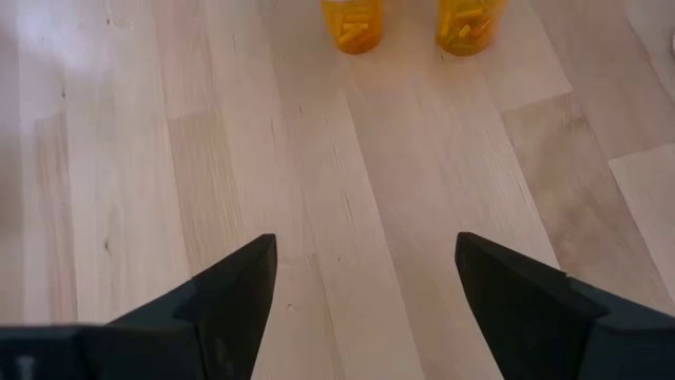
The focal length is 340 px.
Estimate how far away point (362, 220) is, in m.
0.222
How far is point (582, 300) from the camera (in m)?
0.063
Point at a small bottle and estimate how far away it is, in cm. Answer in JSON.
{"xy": [352, 15], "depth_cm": 21.4}
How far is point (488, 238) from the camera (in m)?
0.205
